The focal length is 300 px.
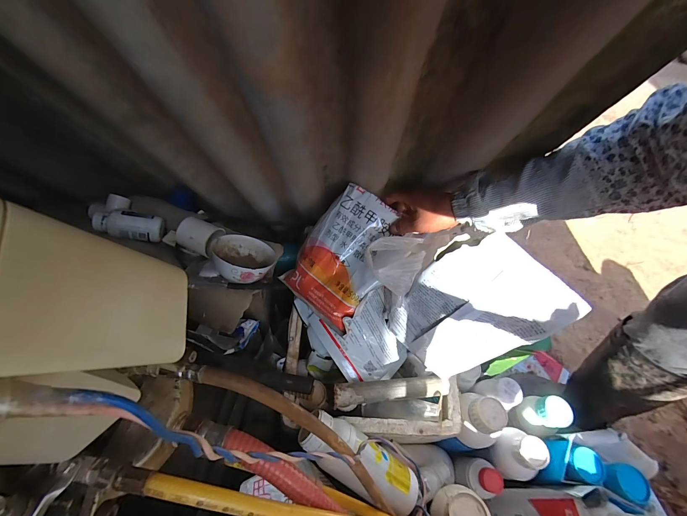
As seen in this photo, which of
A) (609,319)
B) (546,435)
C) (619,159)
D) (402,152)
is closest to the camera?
(619,159)

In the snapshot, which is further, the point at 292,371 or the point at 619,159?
the point at 292,371

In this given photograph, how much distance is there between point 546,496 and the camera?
494 mm

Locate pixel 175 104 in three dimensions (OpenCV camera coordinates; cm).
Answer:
(-22.1, -20.1, 39.4)

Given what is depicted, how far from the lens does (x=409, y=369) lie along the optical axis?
570mm

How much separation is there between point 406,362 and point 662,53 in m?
0.511

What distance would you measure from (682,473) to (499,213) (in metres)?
0.836

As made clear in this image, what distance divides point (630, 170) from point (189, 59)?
1.633 ft

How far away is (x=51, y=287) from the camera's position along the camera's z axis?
0.267ft

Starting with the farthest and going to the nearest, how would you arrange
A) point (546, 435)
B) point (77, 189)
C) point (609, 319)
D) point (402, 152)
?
point (609, 319) > point (77, 189) > point (546, 435) > point (402, 152)

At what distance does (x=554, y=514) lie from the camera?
477 mm

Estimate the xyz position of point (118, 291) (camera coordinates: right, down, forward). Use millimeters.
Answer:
(-77, 11, 103)

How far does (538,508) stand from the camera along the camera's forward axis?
499 millimetres

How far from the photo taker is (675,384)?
47.4 cm

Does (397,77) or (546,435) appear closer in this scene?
(397,77)

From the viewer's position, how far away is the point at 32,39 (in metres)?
0.329

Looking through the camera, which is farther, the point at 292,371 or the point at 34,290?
the point at 292,371

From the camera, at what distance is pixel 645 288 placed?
3.307ft

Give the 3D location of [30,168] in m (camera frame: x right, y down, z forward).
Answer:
(-0.680, -0.194, 0.651)

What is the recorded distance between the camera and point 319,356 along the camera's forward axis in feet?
1.756

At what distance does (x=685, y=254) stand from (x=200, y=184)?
1.527 metres

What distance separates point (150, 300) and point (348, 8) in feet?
0.926

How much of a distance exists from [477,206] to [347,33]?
257mm
